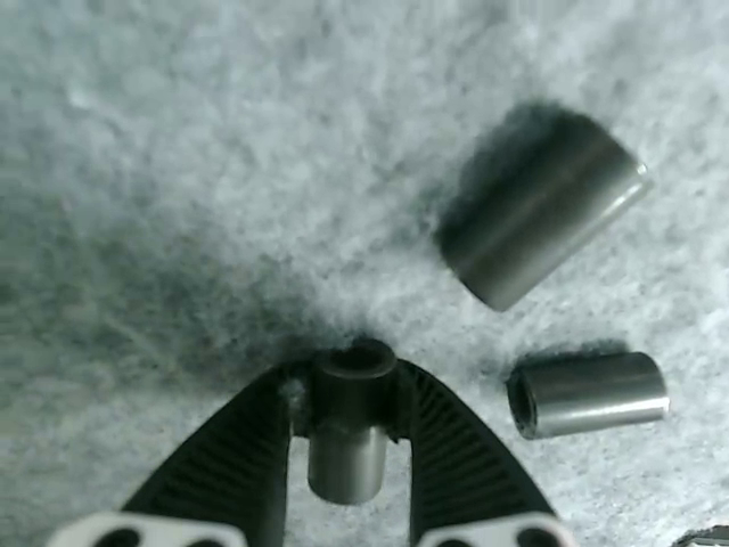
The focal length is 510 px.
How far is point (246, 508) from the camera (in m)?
0.081
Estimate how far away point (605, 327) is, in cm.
12.6
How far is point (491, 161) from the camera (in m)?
0.093
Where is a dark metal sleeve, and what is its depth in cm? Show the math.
Position in the image: (578, 393)
Opposite edges: (582, 358), (594, 430)
Apparent size = √((594 − 582)² + (430 − 358)²) = 73 px
True size ≈ 1.7 cm
Depth = focal length × true size / apparent size = 510 × 1.7 / 73 = 11.9 cm
